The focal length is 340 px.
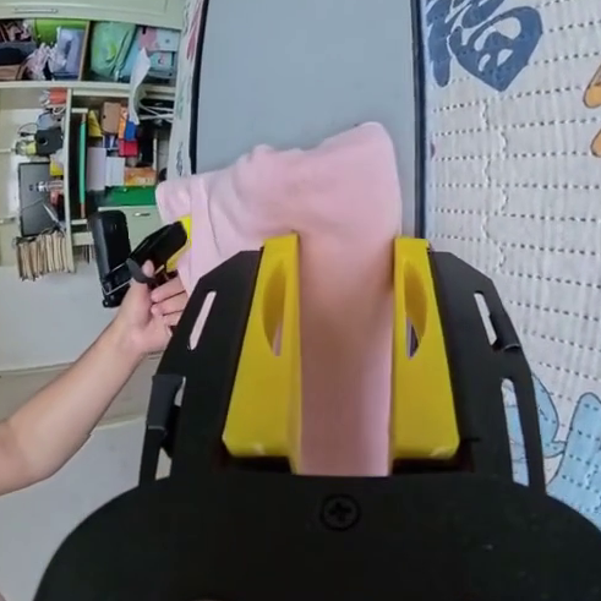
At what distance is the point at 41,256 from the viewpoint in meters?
2.636

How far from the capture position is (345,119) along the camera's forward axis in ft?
0.872

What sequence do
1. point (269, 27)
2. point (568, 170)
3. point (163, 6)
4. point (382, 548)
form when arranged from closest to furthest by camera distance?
point (382, 548), point (568, 170), point (269, 27), point (163, 6)

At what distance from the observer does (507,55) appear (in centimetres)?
14.0

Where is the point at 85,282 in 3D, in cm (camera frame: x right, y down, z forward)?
(-217.2, -12.1, 315.6)

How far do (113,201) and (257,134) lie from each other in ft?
9.958

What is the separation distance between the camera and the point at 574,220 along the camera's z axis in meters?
0.137

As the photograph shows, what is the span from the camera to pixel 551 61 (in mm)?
121

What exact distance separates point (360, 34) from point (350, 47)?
0.015 meters

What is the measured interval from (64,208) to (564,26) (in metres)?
3.428

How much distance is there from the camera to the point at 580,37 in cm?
10.2

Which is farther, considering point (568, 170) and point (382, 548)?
point (568, 170)

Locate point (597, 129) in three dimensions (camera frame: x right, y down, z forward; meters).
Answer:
(0.143, -0.079, 0.113)

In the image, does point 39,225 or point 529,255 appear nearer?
point 529,255

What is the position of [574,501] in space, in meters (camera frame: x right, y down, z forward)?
(0.162, 0.133, 0.153)

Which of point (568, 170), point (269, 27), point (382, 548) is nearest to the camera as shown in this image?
point (382, 548)

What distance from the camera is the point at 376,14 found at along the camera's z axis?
8.27 inches

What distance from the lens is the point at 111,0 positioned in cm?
197.5

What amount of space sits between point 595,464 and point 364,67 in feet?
1.065

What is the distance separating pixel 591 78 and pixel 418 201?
13.5 cm

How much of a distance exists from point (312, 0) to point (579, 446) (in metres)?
0.444

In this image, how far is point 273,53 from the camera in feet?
1.151

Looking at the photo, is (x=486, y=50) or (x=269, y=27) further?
(x=269, y=27)
